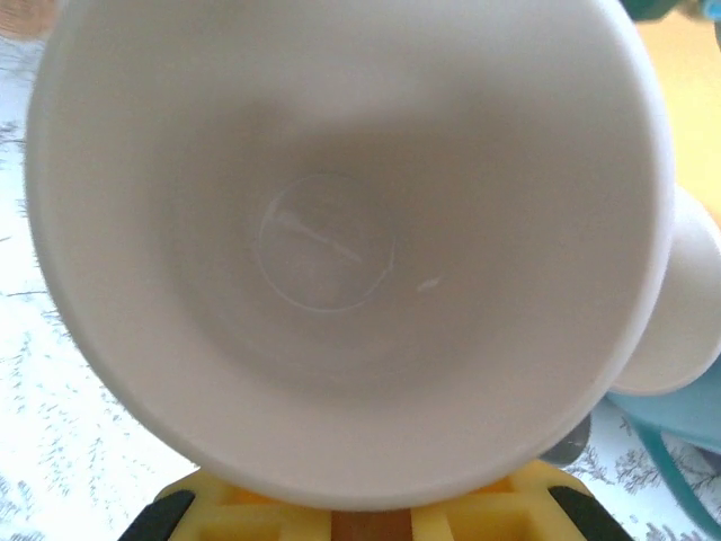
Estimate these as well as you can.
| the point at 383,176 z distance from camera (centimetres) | 11.1 |
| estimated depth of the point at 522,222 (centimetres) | 7.8 |
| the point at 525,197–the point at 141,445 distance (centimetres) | 22.0 |
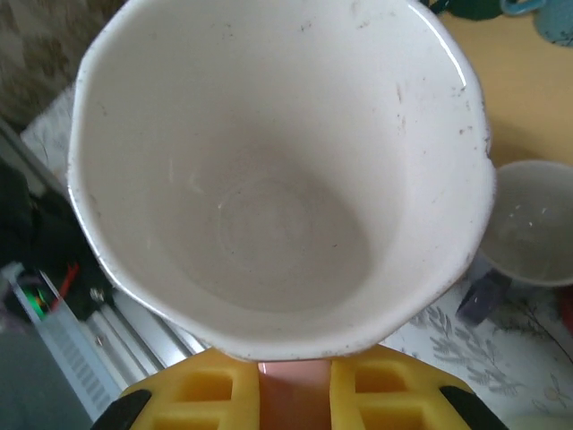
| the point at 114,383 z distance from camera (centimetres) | 35.2 |
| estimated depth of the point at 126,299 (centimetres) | 38.4 |
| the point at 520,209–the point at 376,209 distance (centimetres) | 22.8 |
